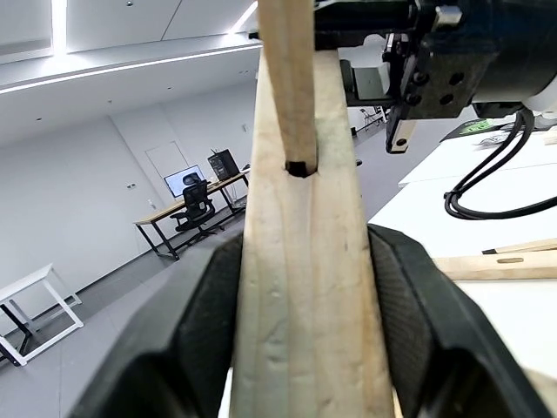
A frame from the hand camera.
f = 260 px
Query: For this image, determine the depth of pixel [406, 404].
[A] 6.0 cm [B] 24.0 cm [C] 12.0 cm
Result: [A] 6.0 cm
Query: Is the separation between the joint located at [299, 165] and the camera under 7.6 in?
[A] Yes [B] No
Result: [A] Yes
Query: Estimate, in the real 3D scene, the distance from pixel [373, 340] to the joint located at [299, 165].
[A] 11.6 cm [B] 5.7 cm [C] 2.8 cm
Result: [B] 5.7 cm
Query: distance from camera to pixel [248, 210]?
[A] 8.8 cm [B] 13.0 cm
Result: [A] 8.8 cm
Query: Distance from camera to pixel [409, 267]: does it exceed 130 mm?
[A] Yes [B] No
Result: [B] No
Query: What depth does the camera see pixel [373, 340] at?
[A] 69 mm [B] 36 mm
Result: [A] 69 mm
